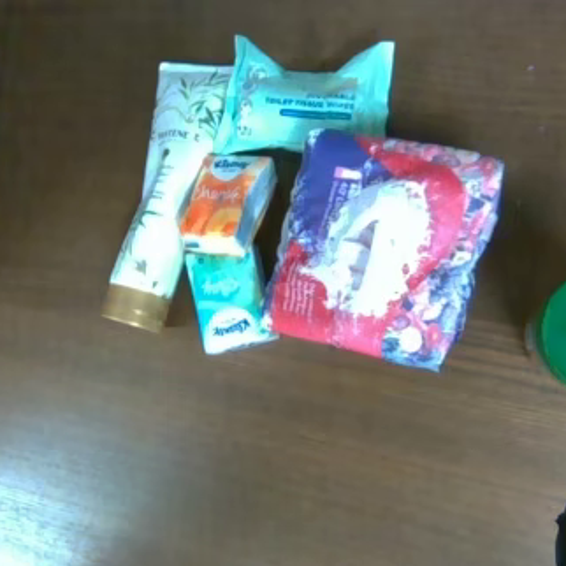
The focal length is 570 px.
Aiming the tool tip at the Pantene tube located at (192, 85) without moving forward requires 5.8 centimetres left and 5.0 centimetres up.
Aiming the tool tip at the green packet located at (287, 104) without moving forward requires 1.4 centimetres right and 4.0 centimetres up.
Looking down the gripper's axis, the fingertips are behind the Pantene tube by 40.1 centimetres.
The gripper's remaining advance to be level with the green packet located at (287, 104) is 34.1 centimetres.
